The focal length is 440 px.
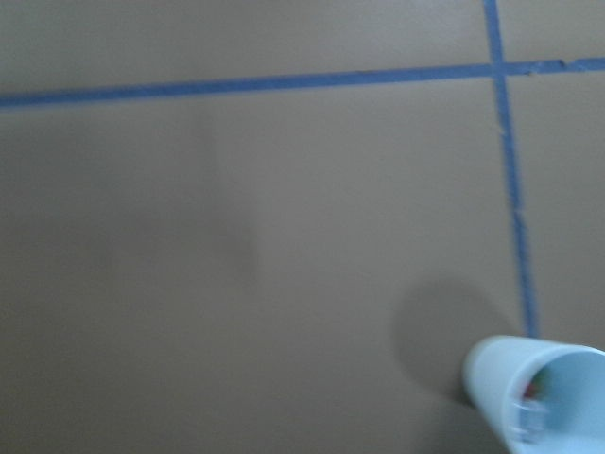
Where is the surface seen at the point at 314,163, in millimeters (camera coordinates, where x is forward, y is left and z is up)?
(314, -8, 47)

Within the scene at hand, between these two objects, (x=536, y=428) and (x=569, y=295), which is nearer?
(x=536, y=428)

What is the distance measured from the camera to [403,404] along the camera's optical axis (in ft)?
1.008

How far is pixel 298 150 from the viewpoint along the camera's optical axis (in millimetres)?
314

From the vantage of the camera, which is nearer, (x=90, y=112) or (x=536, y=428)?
(x=536, y=428)

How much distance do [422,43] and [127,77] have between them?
0.214 m

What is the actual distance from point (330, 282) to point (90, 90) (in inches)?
8.63

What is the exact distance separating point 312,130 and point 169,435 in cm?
23.5

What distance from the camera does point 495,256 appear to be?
31.3cm

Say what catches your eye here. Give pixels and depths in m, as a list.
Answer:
- cup (544, 393): 0.297 m

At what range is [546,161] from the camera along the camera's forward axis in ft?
1.041

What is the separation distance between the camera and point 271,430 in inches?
12.00

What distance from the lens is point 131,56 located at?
12.42 inches

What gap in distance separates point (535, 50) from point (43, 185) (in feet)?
1.207

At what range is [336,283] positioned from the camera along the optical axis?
311 mm

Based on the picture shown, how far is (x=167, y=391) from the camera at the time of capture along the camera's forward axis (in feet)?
1.000

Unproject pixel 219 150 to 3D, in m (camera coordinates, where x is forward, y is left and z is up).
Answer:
(0.313, 0.059, 0.056)
